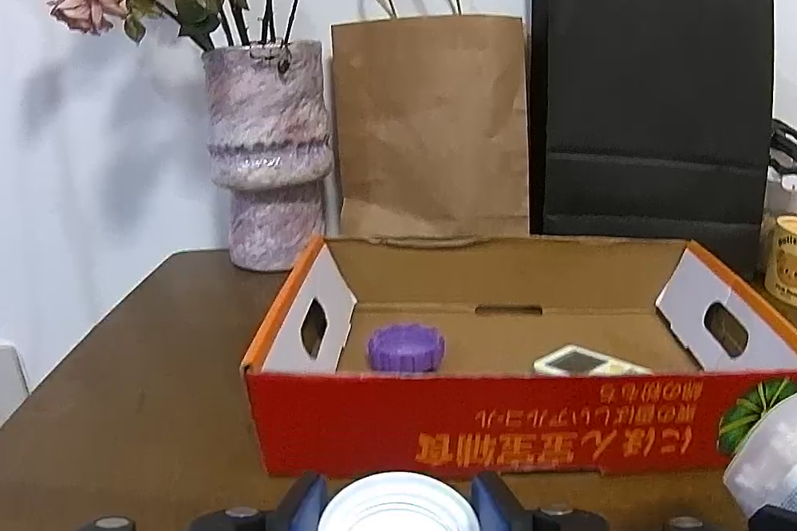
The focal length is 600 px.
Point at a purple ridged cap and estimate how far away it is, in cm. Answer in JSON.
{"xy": [407, 348], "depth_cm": 42.2}
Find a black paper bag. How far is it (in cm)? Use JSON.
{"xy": [652, 103], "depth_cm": 53.0}
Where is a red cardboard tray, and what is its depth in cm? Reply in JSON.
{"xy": [485, 430], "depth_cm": 30.7}
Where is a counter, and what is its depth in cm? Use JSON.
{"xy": [126, 382], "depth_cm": 43.1}
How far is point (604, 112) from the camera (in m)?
0.539
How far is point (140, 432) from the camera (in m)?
0.373
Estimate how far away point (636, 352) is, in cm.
45.2
